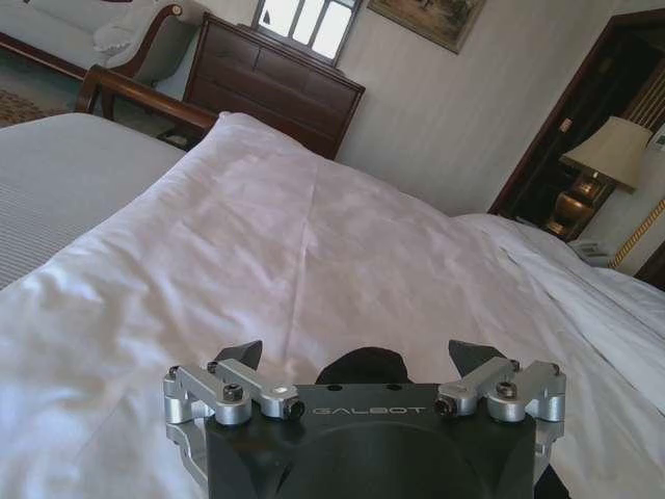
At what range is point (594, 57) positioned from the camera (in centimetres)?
307.7

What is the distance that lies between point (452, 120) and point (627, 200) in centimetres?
148.6

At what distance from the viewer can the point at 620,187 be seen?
7.443ft

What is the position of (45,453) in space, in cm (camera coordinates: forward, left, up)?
(29.1, 20.7, -14.2)

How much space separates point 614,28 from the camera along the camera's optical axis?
298.1 cm

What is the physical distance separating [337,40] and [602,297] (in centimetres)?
267.4

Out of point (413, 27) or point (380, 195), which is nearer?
point (380, 195)

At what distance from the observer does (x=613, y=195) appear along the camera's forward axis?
244.5 cm

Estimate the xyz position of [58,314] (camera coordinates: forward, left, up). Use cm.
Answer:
(39.6, 26.8, -5.8)

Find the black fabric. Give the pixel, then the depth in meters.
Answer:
[361, 366], 0.379 meters

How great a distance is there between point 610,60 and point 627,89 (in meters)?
0.32

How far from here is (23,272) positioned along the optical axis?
2.175 feet

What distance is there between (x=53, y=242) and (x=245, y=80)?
230.8 cm

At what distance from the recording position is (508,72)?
3230 millimetres

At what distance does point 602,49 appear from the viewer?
10.005 ft

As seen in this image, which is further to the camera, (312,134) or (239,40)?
(312,134)

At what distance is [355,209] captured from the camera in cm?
108.0

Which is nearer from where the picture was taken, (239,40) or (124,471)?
(124,471)
